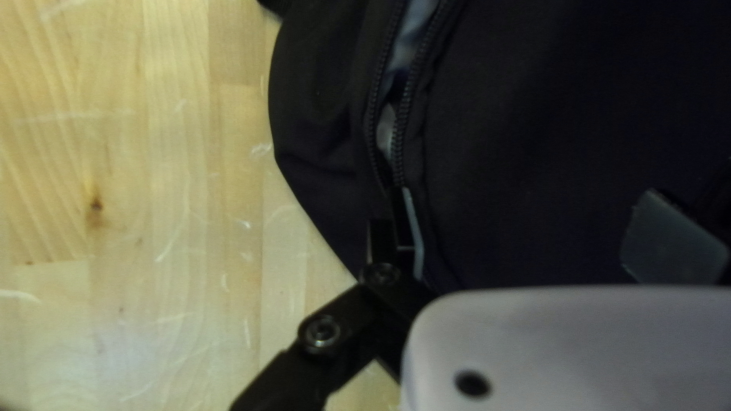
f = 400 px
> Estimate how far from the lens the spot at pixel (x=123, y=86) is. (in millimetres) Format: JSON
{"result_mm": 188}
> Can you tell if the spot at pixel (x=79, y=157) is more than 80 millimetres away from the camera? Format: JSON
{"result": true}
> Guess how far the spot at pixel (x=223, y=266) is from the lens. (in millimetres) Format: JSON
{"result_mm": 228}
> Roughly how far is the spot at pixel (x=68, y=83) from the spot at pixel (x=79, y=157) in the actual scene, in millimetres? Format: JSON
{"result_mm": 33}
> Which is more close to camera, the spot at pixel (x=49, y=371) or the spot at pixel (x=686, y=347)? Format: JSON
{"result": "spot at pixel (x=686, y=347)"}
> Give me the range from the camera to the spot at pixel (x=68, y=83). (in millimetres) Format: JSON
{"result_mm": 178}
